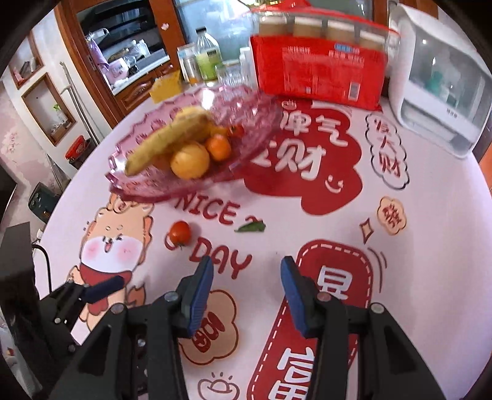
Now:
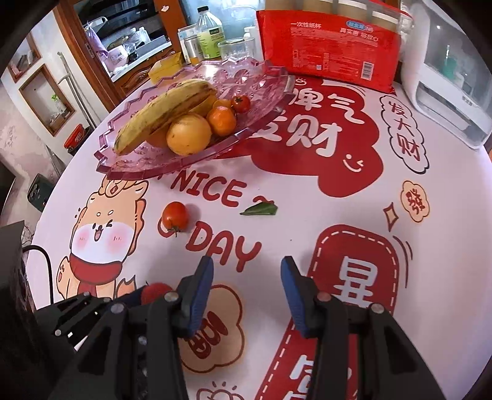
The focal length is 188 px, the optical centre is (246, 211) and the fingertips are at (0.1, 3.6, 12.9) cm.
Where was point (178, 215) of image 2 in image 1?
[182, 232]
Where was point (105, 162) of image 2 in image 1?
[117, 184]
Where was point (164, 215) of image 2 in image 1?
[170, 232]
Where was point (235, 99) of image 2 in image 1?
[230, 128]
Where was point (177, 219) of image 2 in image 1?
[181, 235]
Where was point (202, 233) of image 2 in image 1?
[203, 247]
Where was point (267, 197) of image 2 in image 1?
[257, 216]
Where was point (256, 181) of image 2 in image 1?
[248, 202]
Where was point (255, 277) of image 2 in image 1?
[247, 283]
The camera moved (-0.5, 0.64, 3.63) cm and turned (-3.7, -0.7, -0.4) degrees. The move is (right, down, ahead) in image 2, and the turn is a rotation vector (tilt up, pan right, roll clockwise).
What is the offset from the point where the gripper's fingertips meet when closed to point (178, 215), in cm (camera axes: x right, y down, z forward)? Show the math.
Match in image 1: (182, 232)
Lens distortion: small
Without the rotation = (182, 232) rotated by (3.7, 0.7, 0.4) degrees = (185, 219)
Shift in x = 185 − 178 = 7 px, too small to triangulate
Depth by eye ≈ 17.1 cm
Right of the camera ≈ -6.5 cm
Down from the camera ≈ 0.4 cm
Offset = (right, down, depth) − fingertips = (-6.5, 0.4, 17.1) − (0.1, 3.6, 12.9) = (-6.6, -3.2, 4.2) cm
Between the fingers? no
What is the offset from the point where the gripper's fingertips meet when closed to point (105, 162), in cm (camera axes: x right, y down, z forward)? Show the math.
Match in image 1: (117, 184)
Lens distortion: too large to triangulate
Depth by eye ≈ 16.6 cm
Right of the camera ≈ -16.3 cm
Down from the camera ≈ -5.7 cm
Offset = (right, down, depth) − fingertips = (-16.3, -5.7, 16.6) − (0.1, 3.6, 12.9) = (-16.4, -9.3, 3.7) cm
Between the fingers? no
